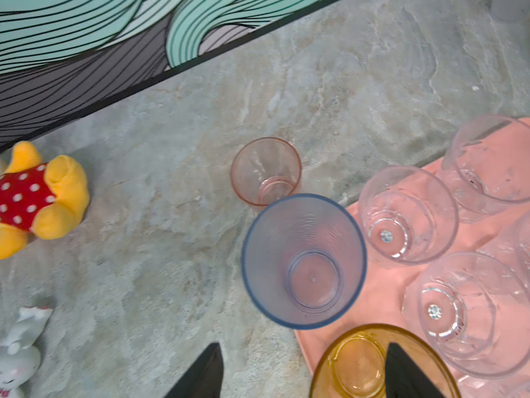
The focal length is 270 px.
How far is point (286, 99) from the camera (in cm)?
40.3
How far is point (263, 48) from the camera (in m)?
0.441
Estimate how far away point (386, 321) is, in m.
0.288
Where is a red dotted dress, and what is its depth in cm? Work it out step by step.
Pixel: (17, 195)
Edge pixels: (11, 172), (29, 231)
Apparent size = √((29 − 11)² + (231 − 172)²) = 62 px
Actual size ≈ 6.9 cm
Distance = focal length × actual size / apparent size = 270 × 6.9 / 62 = 30.0 cm
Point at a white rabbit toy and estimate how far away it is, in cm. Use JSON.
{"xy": [11, 367], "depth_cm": 27.9}
